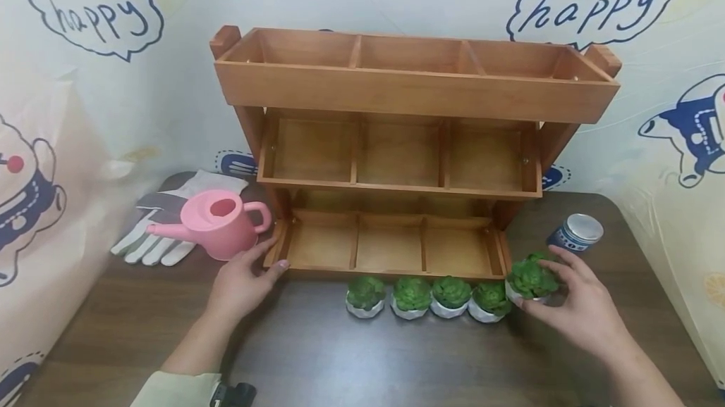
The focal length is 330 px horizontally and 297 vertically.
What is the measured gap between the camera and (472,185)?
0.512 metres

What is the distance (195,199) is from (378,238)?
0.343 metres

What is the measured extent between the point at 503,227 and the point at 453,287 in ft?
0.566

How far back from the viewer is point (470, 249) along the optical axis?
63.1cm

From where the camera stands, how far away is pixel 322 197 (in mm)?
724

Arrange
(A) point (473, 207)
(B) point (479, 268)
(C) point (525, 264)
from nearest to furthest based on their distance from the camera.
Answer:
(C) point (525, 264), (B) point (479, 268), (A) point (473, 207)

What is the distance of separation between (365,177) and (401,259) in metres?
0.212

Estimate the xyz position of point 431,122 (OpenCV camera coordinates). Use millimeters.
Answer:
(107, -139, 503)

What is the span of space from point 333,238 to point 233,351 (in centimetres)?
26.6

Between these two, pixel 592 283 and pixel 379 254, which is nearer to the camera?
pixel 592 283

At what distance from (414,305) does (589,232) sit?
0.343m

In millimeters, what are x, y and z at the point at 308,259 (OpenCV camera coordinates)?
(-101, 118, 638)

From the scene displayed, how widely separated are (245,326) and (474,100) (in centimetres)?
51.0

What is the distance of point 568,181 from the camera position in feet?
2.298

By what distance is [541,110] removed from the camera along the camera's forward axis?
1.063 feet

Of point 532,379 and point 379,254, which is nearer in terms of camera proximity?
point 532,379

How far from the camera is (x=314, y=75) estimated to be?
321 mm

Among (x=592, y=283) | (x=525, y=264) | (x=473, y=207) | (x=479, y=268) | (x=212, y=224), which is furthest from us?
(x=473, y=207)

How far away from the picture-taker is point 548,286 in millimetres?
478

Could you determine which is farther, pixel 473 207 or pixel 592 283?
pixel 473 207

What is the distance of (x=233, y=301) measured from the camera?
0.474m

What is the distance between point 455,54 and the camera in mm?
406

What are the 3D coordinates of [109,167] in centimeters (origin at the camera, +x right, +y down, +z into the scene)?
(-46.6, -7.6, 63.0)
